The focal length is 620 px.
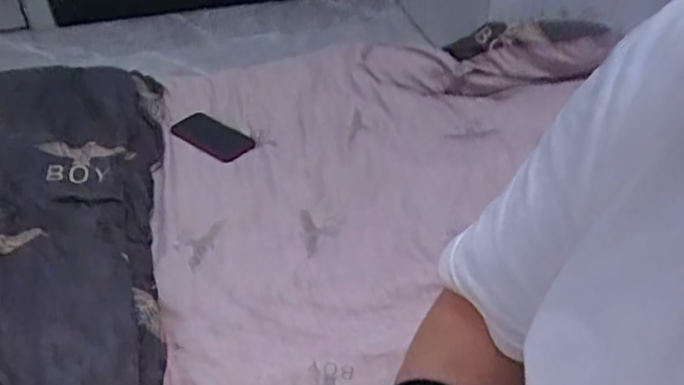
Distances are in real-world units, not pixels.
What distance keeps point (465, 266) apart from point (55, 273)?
0.609 metres

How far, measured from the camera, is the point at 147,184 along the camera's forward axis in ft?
3.351

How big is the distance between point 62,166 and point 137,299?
0.998 ft

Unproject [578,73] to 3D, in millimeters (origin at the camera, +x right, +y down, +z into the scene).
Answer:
(474, -239, 1235)

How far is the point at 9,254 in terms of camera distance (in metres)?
0.839

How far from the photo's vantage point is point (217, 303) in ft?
2.708

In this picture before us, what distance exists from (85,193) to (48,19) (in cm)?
135.5

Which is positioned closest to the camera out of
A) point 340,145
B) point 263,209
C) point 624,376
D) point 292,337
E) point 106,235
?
point 624,376

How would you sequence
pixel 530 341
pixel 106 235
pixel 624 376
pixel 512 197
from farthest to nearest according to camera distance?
pixel 106 235 → pixel 512 197 → pixel 530 341 → pixel 624 376

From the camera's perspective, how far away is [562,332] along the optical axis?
11.18 inches

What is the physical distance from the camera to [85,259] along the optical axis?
2.693 feet

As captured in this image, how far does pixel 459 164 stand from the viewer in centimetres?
106.0

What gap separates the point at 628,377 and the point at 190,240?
767 mm

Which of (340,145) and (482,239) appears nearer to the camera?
(482,239)

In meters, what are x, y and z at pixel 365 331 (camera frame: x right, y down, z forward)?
(0.030, 0.175, 0.778)

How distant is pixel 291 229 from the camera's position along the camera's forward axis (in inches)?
37.10

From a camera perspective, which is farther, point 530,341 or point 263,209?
point 263,209

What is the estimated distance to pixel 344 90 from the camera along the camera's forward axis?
1.195 meters

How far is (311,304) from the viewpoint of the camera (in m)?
0.817

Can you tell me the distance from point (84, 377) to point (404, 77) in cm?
83.1

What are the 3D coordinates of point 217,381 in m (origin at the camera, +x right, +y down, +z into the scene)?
(-0.146, 0.222, 0.722)

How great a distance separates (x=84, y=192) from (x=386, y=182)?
1.557 ft

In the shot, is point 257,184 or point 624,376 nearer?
point 624,376
